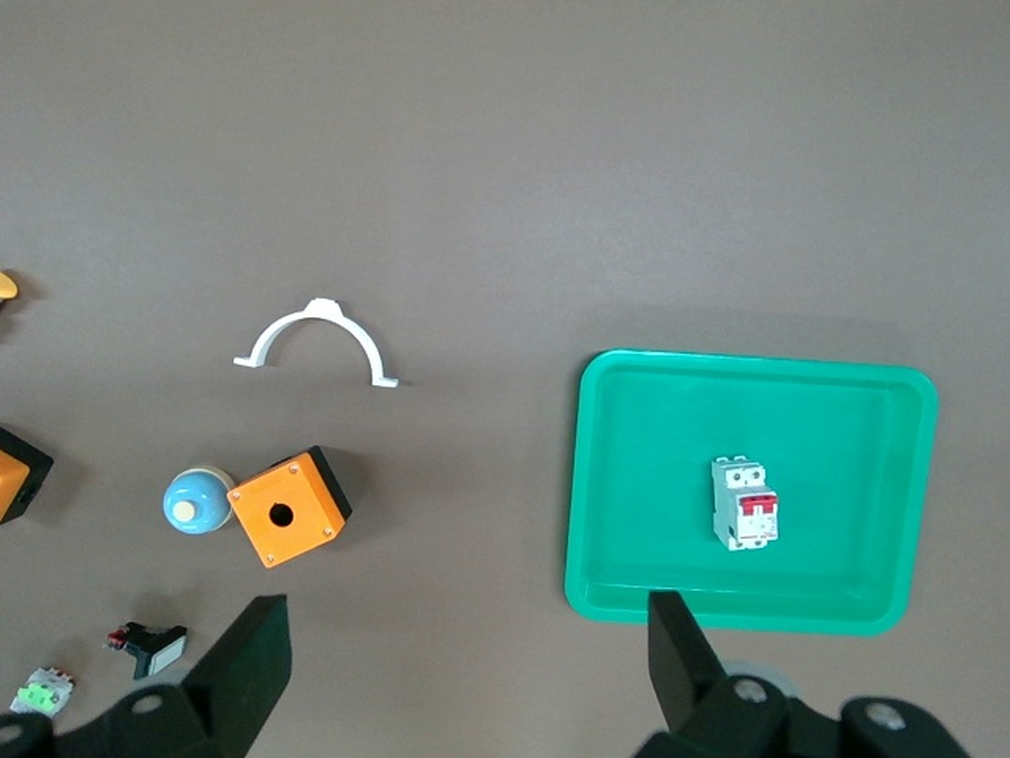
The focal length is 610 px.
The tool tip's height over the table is 420 mm.
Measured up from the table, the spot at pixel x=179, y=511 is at 43 mm.
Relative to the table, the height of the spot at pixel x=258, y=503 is 60 mm.
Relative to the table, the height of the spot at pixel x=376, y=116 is 0 mm.
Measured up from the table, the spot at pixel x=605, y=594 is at 17 mm.
